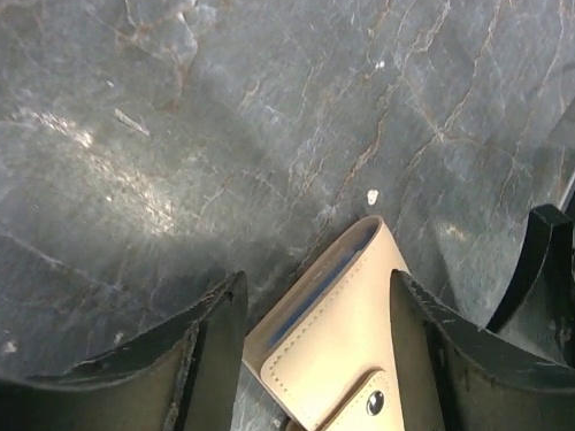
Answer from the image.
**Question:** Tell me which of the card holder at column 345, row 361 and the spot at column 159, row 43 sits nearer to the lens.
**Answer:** The spot at column 159, row 43 is closest.

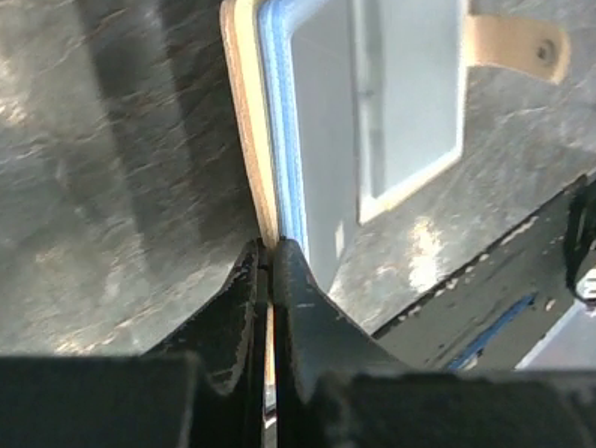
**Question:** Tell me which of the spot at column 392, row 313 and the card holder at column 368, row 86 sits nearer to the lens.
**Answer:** The card holder at column 368, row 86 is closest.

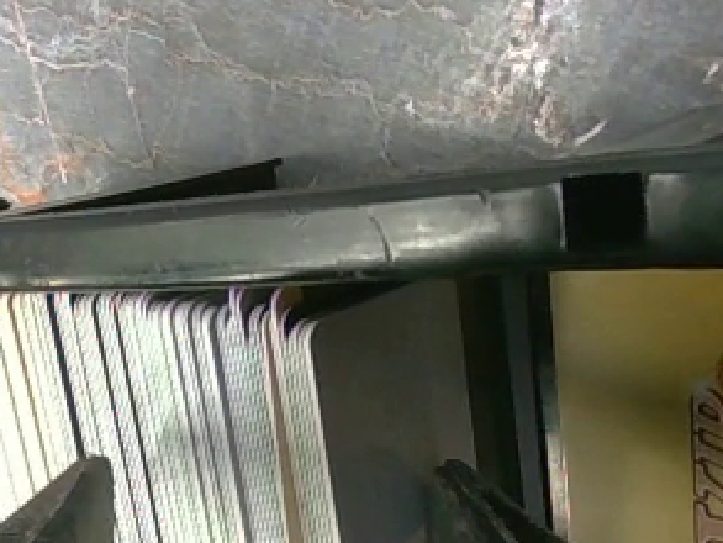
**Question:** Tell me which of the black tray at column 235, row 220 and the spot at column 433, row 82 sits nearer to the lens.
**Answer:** The black tray at column 235, row 220 is closest.

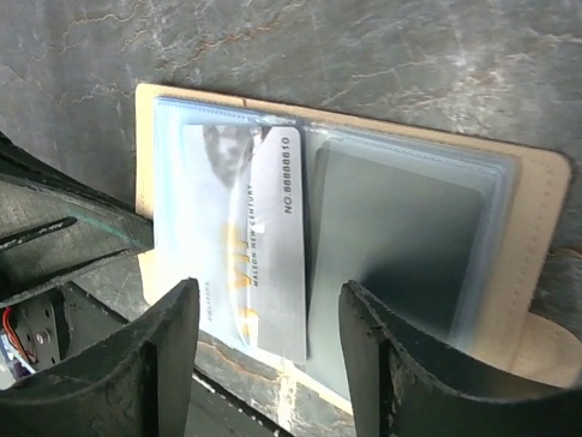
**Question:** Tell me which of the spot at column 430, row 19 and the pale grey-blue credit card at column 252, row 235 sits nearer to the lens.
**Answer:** The spot at column 430, row 19 is closest.

